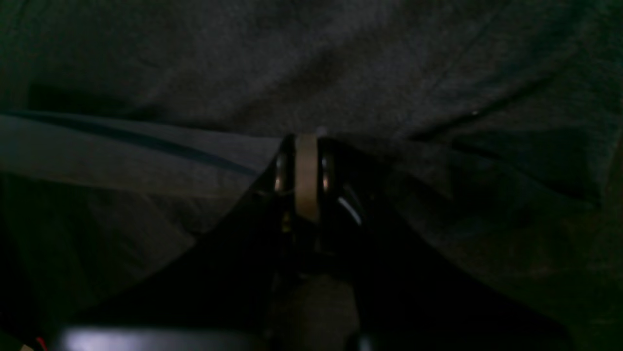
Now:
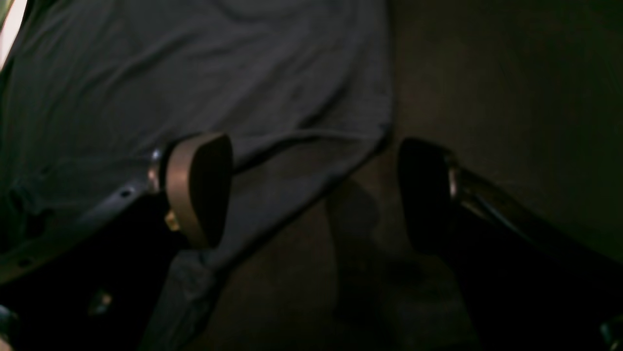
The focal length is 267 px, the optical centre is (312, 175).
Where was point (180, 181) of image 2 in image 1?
moved
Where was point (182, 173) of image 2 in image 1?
moved
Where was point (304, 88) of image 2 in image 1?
[446, 65]
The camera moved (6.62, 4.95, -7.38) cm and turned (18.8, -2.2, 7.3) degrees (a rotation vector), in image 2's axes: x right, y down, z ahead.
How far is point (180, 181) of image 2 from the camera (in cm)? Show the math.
Match in image 1: it moved, so can't triangulate
Depth: about 7.1 cm
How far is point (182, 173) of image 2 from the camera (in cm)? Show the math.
Match in image 1: it moved, so can't triangulate
Depth: about 7.1 cm
